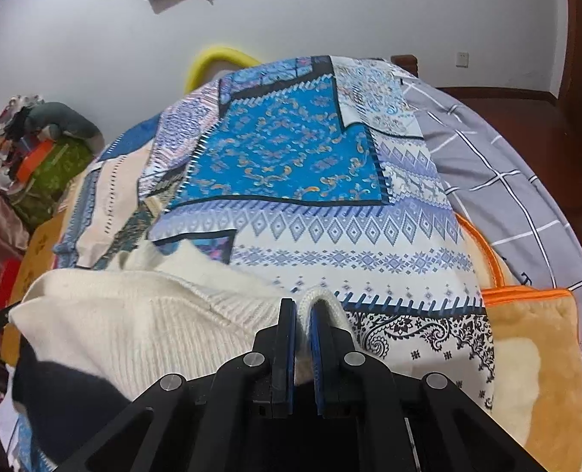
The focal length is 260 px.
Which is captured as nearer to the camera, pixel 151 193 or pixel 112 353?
pixel 112 353

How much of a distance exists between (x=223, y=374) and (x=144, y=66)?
1.479m

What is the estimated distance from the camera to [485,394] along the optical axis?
135mm

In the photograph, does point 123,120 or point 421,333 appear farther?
point 123,120

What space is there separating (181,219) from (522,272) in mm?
376

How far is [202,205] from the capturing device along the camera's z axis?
0.269m

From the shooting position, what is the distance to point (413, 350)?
0.164 m

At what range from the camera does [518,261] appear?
0.207 m

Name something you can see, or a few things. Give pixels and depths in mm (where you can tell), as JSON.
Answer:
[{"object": "bedspread", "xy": [298, 161], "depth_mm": 306}, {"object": "grey checked sheet", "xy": [499, 187], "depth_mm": 242}, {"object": "orange-trimmed blanket", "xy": [534, 345]}]

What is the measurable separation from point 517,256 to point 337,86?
0.335 meters

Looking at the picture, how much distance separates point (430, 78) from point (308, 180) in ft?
4.500

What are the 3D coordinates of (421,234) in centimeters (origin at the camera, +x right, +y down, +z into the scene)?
(11.6, -0.2, 21.6)

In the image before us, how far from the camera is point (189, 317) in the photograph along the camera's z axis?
15.9 centimetres

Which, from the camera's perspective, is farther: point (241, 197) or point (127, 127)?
point (127, 127)

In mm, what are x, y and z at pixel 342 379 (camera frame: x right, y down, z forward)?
(15, 42, 69)

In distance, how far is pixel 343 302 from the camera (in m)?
0.184

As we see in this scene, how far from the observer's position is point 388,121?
324mm

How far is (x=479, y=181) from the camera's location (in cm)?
25.9
